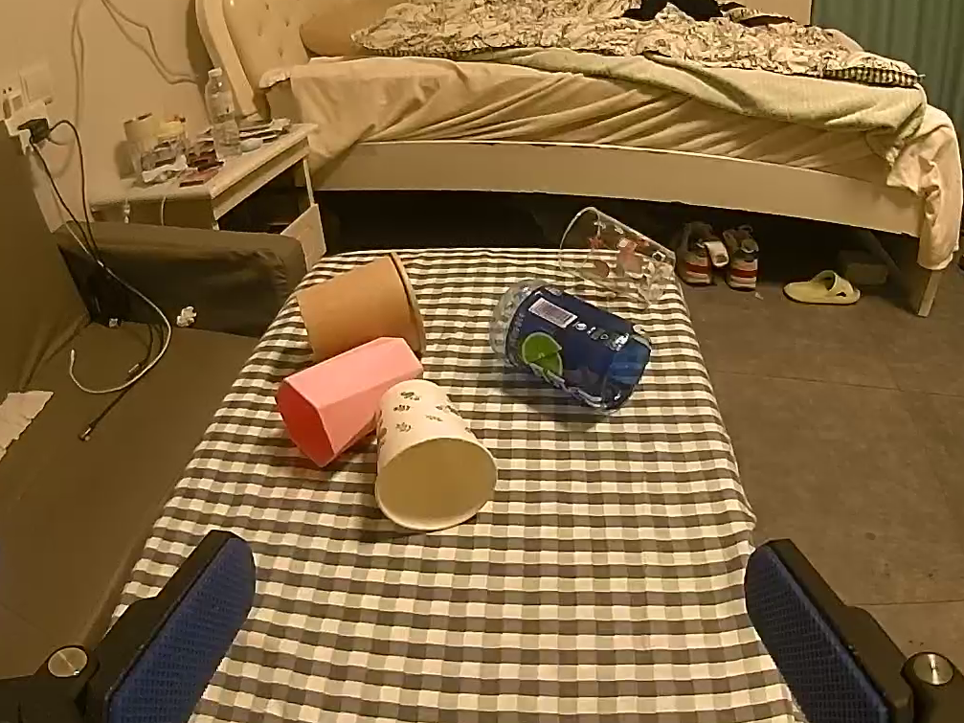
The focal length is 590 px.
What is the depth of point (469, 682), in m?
0.276
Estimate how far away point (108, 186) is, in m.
1.140
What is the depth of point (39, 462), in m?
0.664
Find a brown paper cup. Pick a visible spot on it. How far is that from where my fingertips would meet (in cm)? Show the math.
Where the fingertips would meet: at (506, 531), depth ~ 12.9 cm
Brown paper cup: at (371, 302), depth ~ 44.4 cm
Ahead = object depth - fingertip depth = 44.4 - 12.9 = 31.5 cm
Right of the fingertips ~ -10.1 cm
Down from the fingertips ~ -8.7 cm
Distance = sqrt(ahead**2 + right**2 + down**2) = sqrt(31.5**2 + (-10.1)**2 + (-8.7)**2) = 34.2 cm
